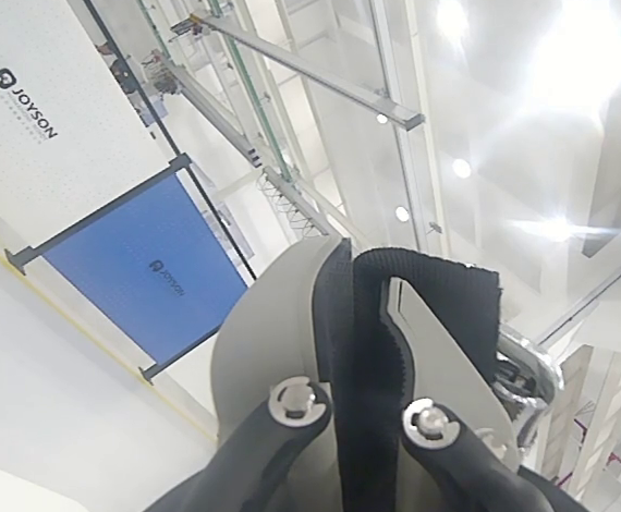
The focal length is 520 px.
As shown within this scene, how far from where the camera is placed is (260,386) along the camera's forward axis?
11.1 cm

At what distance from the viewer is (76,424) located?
2685mm

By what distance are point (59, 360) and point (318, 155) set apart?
5359mm

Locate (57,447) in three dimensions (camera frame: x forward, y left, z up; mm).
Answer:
(2390, 1141, -861)

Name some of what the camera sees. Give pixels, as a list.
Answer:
- metal shackle [527,374]

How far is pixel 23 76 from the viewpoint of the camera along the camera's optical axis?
9.068 ft

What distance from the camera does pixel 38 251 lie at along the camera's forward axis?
319.8cm

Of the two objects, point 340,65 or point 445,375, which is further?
point 340,65

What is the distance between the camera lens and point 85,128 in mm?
3003

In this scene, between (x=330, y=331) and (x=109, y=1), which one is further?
(x=109, y=1)

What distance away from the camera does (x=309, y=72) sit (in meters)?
5.750

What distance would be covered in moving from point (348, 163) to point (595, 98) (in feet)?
11.998

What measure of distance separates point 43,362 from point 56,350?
192 millimetres

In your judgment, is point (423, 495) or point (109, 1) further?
point (109, 1)

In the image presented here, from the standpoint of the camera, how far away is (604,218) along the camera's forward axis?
465.4 cm

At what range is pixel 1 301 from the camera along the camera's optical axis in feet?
9.110

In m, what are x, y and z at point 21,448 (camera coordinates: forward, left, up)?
(2.160, 1.175, -0.781)

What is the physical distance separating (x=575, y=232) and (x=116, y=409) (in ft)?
13.960
